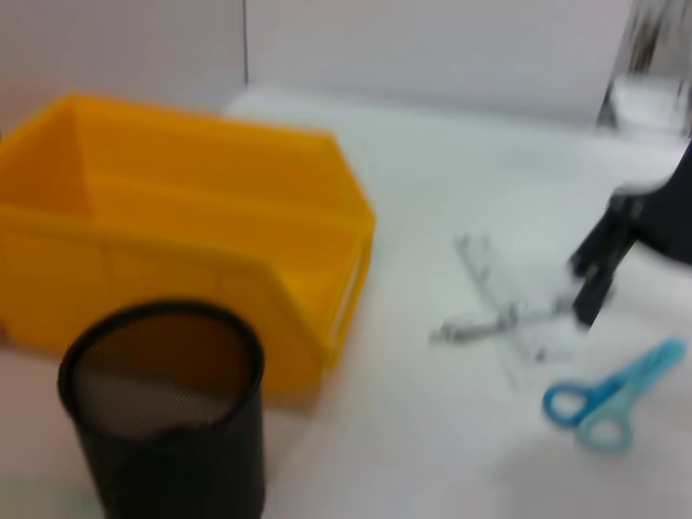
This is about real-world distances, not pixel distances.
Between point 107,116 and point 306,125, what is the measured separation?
0.29 metres

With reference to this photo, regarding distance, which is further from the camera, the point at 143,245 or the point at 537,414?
the point at 537,414

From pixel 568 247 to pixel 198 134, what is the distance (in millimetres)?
303

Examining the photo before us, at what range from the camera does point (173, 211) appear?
18.44 inches

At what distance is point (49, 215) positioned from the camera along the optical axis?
0.34 m

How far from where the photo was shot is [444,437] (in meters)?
0.38

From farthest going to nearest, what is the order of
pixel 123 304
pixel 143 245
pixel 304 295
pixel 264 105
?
pixel 264 105 → pixel 304 295 → pixel 123 304 → pixel 143 245

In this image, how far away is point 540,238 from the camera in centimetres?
54.2

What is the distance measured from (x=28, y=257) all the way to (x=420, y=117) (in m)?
0.47

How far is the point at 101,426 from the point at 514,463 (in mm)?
218

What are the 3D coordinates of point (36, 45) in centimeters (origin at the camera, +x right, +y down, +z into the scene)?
(-18.4, -13.2, 40.6)

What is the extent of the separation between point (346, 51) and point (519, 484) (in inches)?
20.42

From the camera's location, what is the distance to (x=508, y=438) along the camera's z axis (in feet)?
1.25

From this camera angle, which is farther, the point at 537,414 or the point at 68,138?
the point at 68,138

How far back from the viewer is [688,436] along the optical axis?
0.39m

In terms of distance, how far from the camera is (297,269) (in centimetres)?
47.1

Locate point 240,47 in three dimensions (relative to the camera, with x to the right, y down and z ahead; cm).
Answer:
(-10.8, -23.7, 72.9)

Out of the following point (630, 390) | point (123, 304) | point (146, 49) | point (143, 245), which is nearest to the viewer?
point (143, 245)

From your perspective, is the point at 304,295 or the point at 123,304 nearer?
the point at 123,304

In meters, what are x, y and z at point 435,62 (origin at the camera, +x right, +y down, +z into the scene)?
(0.105, -0.217, 0.718)

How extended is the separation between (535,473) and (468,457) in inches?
1.42

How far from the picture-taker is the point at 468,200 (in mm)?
587

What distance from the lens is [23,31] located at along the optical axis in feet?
1.29
